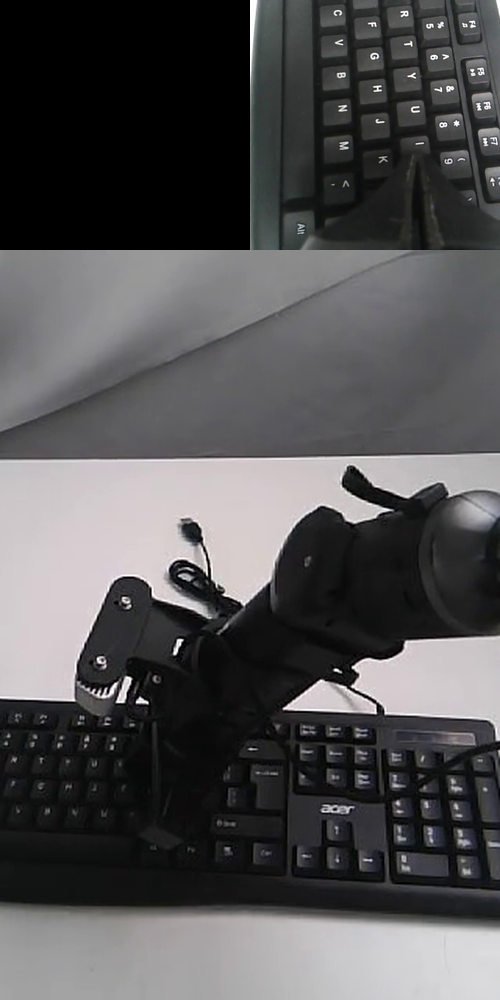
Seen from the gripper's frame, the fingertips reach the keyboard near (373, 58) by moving 23 mm left, 54 mm up and 41 mm forward.
